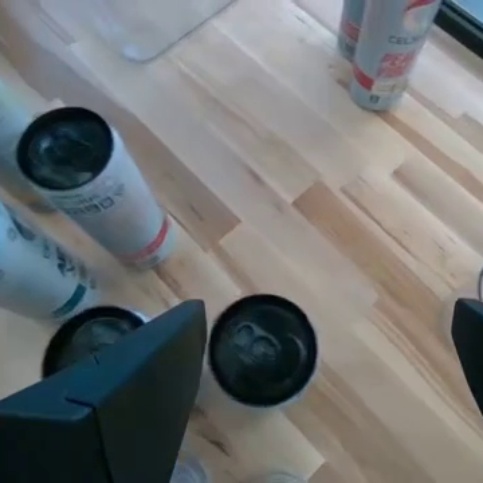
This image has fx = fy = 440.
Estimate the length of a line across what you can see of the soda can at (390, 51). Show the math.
Real size ≈ 5.0 cm
Edge pixels: (359, 44), (415, 57)
Apparent size = √((415 - 359)² + (57 - 44)²) = 57 px
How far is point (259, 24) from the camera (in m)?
0.481
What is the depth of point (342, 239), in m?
0.398
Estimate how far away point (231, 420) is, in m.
0.343
